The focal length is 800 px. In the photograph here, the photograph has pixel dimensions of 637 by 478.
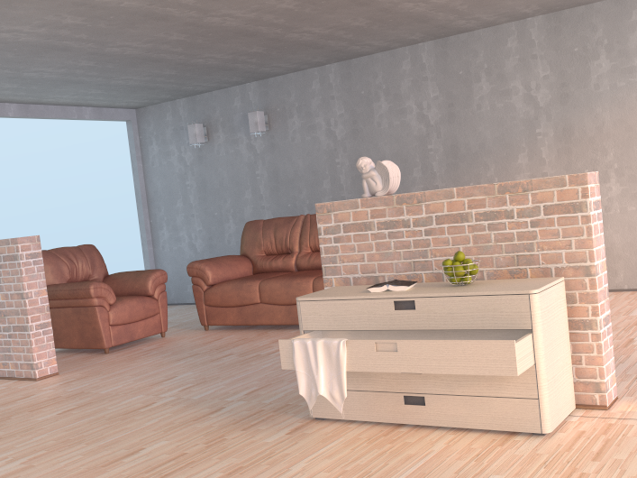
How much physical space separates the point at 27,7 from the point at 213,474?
3.26 meters

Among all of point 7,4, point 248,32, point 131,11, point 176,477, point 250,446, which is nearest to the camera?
point 176,477

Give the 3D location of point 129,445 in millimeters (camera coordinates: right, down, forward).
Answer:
(-913, 998, 3786)

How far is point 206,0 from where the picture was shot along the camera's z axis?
532 cm

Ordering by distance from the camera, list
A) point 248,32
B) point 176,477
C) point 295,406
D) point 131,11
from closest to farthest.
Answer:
point 176,477, point 295,406, point 131,11, point 248,32

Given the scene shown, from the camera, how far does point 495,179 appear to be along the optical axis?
756cm

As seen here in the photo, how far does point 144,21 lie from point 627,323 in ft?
13.0

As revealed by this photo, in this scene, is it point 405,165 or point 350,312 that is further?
point 405,165

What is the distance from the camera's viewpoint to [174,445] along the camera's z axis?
3.71 meters

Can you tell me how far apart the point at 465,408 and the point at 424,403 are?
8.1 inches

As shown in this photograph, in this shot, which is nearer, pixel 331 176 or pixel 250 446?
pixel 250 446

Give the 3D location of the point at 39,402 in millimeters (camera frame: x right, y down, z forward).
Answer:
(-1779, 1041, 4977)

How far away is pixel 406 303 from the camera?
3602 mm

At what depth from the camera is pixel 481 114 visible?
7573 mm

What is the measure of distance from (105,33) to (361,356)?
3.59 meters

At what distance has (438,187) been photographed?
25.8 feet

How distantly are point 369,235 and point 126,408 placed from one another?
1.76 meters

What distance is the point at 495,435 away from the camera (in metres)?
3.40

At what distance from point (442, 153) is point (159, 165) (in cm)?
372

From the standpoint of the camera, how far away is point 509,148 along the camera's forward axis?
7.46m

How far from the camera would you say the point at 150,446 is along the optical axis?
373 cm

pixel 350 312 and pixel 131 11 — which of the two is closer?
pixel 350 312

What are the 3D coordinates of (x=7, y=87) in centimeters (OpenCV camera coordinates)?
(-292, -143, 743)
